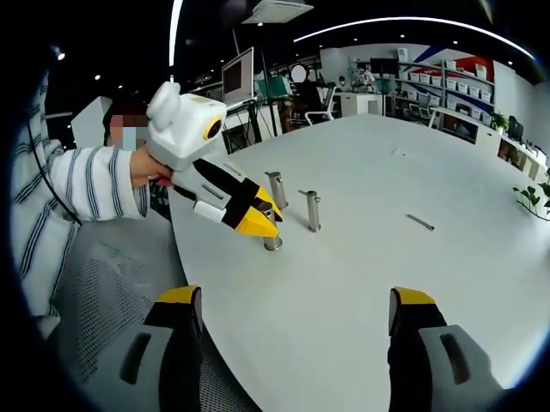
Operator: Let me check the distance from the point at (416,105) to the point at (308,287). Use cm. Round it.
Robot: 528 cm
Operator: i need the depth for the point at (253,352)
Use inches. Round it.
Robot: 6 in
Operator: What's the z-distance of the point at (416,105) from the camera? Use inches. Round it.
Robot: 126 in
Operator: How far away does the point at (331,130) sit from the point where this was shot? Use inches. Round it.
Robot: 27 in
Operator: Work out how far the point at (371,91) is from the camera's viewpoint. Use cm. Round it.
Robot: 337 cm
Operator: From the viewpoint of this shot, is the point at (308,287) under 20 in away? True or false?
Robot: true
